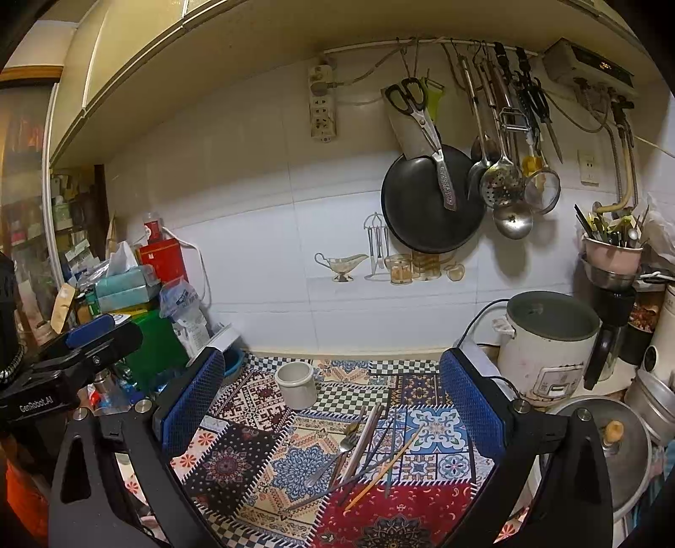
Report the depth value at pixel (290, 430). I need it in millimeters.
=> Roughly 502 millimeters.
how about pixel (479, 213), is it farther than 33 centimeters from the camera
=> Yes.
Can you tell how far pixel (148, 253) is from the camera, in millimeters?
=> Roughly 677 millimeters.
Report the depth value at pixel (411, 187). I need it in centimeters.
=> Roughly 47.6 centimeters.
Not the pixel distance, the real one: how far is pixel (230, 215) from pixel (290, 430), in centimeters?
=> Roughly 57.3 centimeters.
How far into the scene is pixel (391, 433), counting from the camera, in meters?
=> Roughly 0.459 meters.
